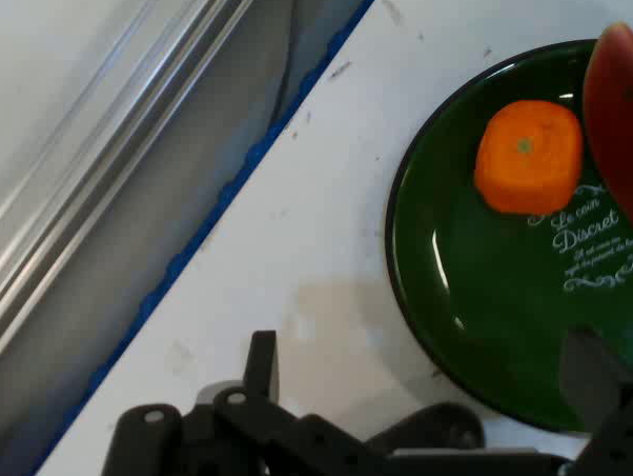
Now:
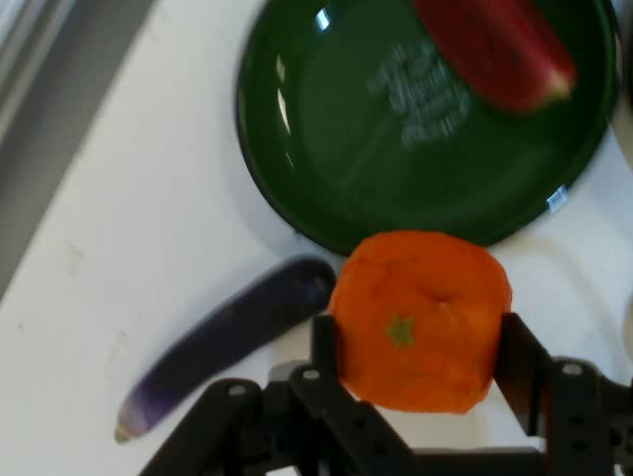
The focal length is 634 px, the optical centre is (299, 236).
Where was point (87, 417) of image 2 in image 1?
out of view
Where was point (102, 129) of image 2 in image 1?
[227, 225]
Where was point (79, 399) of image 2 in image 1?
out of view
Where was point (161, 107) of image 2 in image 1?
[294, 212]
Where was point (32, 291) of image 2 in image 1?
[128, 387]
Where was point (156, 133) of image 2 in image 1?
[285, 237]
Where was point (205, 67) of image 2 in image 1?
[346, 177]
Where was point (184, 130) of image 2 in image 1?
[317, 238]
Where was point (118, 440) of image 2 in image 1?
out of view
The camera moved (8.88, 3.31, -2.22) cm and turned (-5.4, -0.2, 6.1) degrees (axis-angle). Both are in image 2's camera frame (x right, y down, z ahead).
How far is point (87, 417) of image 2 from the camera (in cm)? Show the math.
Same point in image 1: out of view, so can't triangulate
Estimated depth ≈ 44.4 cm
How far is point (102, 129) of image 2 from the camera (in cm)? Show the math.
Same point in image 1: (227, 225)
Lens distortion: small
With the camera's turn undone = (227, 225) rotated by (5.4, 0.2, -6.1) degrees = (225, 173)
Parallax in x = 225 − 102 = 123 px
Pixels from centre = 225 − 299 = -74 px
Depth = (focal length × move right − pixels from centre × move ahead) ÷ parallax = (634 × 8.88 − (-74) × (-2.22)) ÷ 123 = (5629.92 − 164.28) ÷ 123 = 5465.64 ÷ 123 = 44.4 cm
